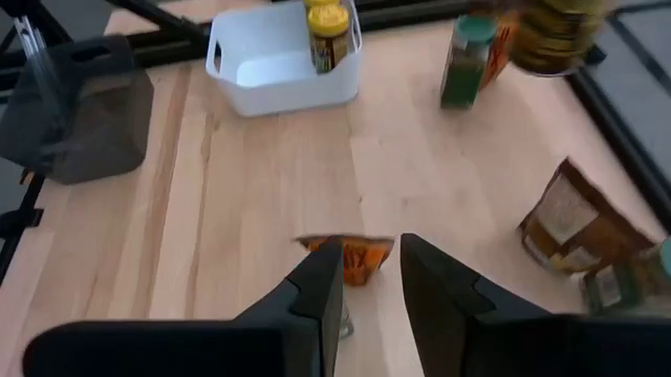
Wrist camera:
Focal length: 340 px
1. Between the yellow-lidded jar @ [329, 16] and the packet @ [579, 235], which would min() with key set to pixel x return, the packet @ [579, 235] or the yellow-lidded jar?
the yellow-lidded jar
2. For the slowest grab of the packet @ [579, 235], should the gripper parked at the right or left edge of the picture be used?
left
